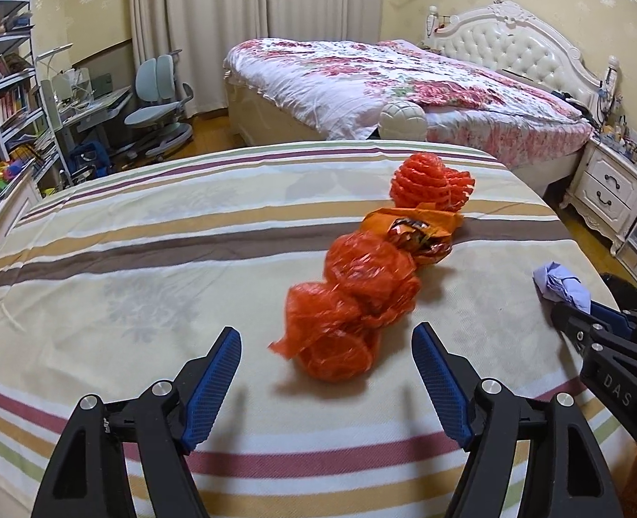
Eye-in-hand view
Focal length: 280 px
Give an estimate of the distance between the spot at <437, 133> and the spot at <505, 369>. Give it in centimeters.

53.5 cm.

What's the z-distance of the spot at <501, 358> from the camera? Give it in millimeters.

127 mm.

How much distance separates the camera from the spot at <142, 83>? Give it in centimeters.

157.6 cm.

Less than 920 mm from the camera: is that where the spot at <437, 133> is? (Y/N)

Y.

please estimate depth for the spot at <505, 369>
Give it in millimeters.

122 mm.

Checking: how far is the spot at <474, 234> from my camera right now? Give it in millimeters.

197 mm.

